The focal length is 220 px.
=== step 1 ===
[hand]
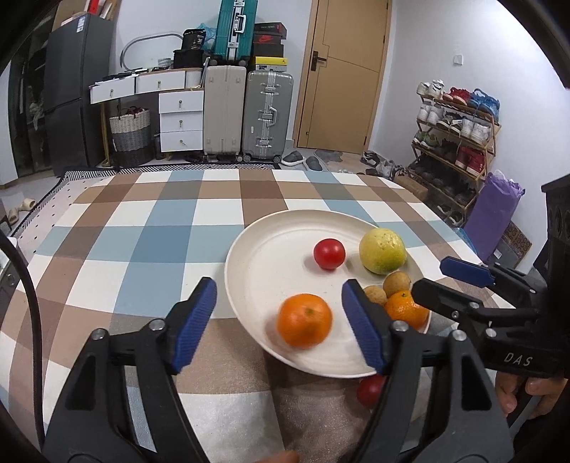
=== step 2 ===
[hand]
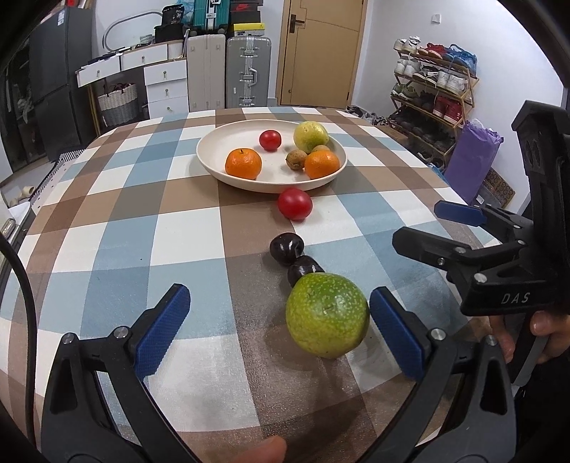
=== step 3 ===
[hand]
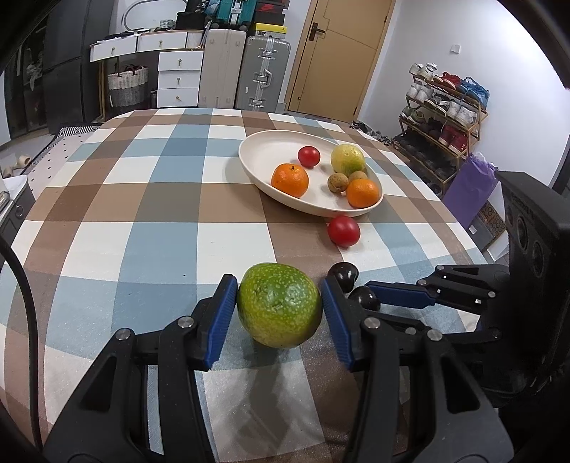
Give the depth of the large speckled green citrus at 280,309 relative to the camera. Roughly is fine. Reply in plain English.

The range from the camera to the large speckled green citrus at 280,309 is 10 centimeters.

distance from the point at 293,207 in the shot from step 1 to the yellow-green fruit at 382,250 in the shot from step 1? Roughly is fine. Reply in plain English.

Going straight from the point at 293,207 in the shot from step 1 to the yellow-green fruit at 382,250 in the shot from step 1 covers 16 centimeters.

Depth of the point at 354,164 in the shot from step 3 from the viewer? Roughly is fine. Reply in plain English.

The distance from the camera to the point at 354,164 in the shot from step 3 is 29 centimeters.

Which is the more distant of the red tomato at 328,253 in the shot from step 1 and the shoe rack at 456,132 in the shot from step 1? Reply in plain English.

As for the red tomato at 328,253 in the shot from step 1 and the shoe rack at 456,132 in the shot from step 1, the farther away is the shoe rack.

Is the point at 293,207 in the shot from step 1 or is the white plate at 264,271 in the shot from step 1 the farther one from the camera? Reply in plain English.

Looking at the point at 293,207 in the shot from step 1 and the white plate at 264,271 in the shot from step 1, the one further back is the point at 293,207 in the shot from step 1.

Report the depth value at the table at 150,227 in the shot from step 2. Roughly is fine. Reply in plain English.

The depth at the table at 150,227 in the shot from step 2 is 19 centimeters.

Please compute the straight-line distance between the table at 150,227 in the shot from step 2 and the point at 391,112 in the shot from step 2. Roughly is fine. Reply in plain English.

The 3D distance between the table at 150,227 in the shot from step 2 and the point at 391,112 in the shot from step 2 comes to 261 centimeters.

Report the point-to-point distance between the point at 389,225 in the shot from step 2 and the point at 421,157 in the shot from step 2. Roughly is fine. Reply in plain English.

Between the point at 389,225 in the shot from step 2 and the point at 421,157 in the shot from step 2, the distance is 163 centimeters.

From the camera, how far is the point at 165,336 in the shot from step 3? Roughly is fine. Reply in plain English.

The point at 165,336 in the shot from step 3 has a depth from the camera of 7 centimeters.

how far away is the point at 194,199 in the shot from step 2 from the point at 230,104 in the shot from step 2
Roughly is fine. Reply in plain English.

The distance of the point at 230,104 in the shot from step 2 from the point at 194,199 in the shot from step 2 is about 179 centimeters.

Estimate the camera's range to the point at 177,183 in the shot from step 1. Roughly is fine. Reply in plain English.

Measured from the camera, the point at 177,183 in the shot from step 1 is 35 centimeters away.

